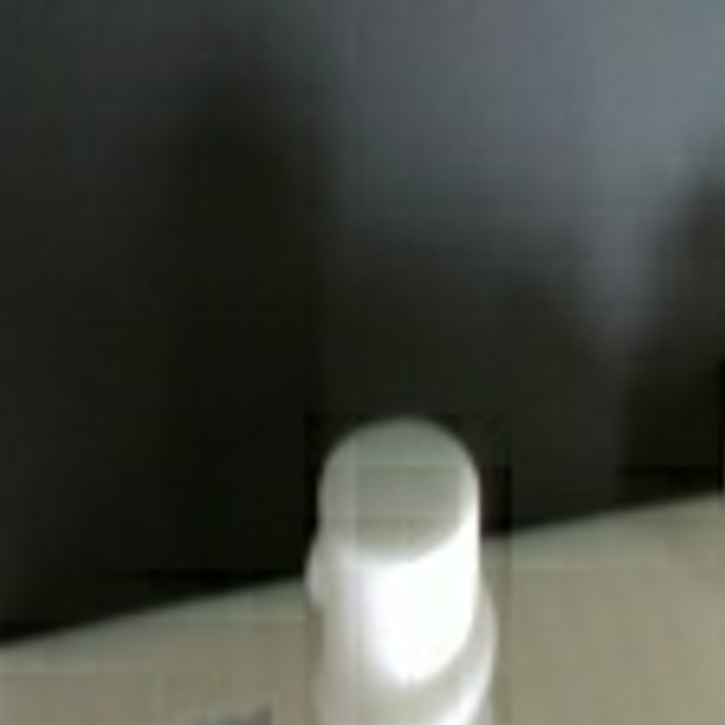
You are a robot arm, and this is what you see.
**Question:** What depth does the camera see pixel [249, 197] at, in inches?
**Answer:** about 5.9 in

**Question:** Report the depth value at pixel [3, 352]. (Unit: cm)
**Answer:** about 14.9 cm

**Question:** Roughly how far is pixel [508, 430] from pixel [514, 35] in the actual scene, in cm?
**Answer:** about 3.7 cm

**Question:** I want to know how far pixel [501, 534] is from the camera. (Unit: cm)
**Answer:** about 17.1 cm

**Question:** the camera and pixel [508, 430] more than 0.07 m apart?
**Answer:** yes

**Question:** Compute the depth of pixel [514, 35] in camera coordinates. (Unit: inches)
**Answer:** about 5.9 in

